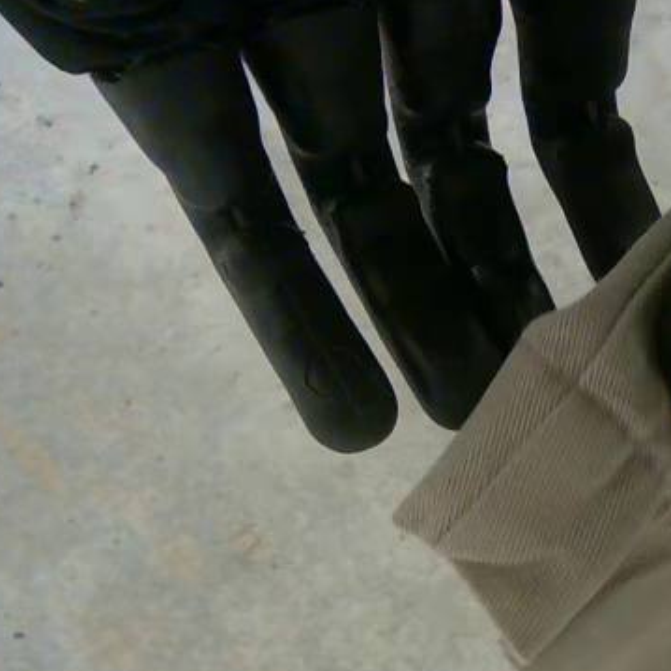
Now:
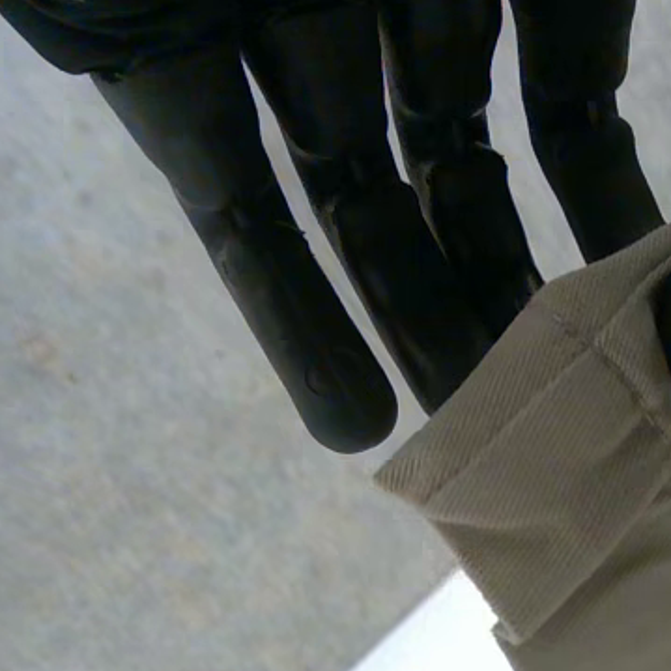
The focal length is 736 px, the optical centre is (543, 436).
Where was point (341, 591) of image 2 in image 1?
out of view
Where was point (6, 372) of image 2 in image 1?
[219, 562]
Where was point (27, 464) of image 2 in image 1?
[231, 648]
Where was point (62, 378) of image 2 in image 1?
[265, 565]
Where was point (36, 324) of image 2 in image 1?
[246, 516]
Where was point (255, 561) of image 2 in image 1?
out of view
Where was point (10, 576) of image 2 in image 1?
out of view
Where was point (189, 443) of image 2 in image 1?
[373, 625]
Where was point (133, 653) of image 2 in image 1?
out of view
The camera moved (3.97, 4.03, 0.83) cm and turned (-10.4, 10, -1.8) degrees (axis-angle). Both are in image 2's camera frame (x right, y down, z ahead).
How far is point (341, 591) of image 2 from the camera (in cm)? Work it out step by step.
In image 1: out of view, so can't triangulate
Estimated depth ≈ 73.5 cm
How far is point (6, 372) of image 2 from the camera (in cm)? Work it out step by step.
In image 1: (219, 562)
Lens distortion: too large to triangulate
Estimated depth ≈ 62.1 cm
